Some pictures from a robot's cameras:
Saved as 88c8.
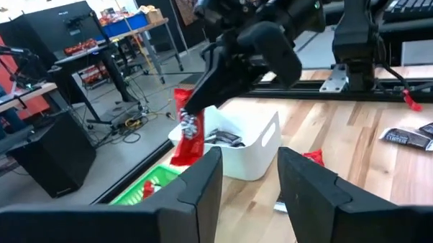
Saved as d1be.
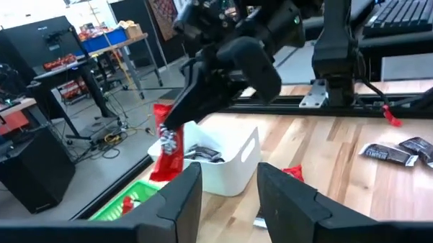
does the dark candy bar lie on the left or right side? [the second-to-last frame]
Right.

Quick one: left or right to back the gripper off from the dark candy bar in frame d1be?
Left.

